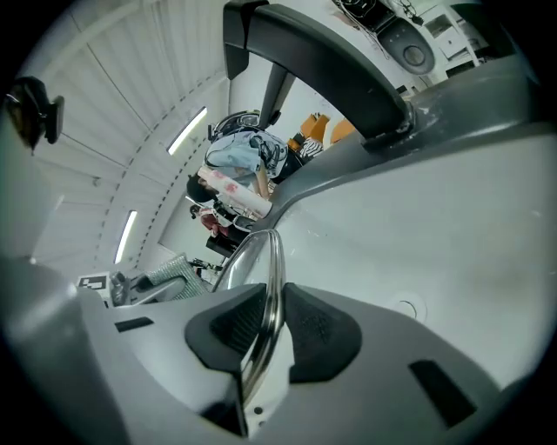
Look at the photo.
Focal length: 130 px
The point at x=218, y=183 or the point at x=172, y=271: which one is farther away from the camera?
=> the point at x=218, y=183
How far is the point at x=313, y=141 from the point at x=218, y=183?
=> 99.1 in
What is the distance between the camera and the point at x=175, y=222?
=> 130.7 in
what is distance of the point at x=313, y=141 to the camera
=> 88.2 in
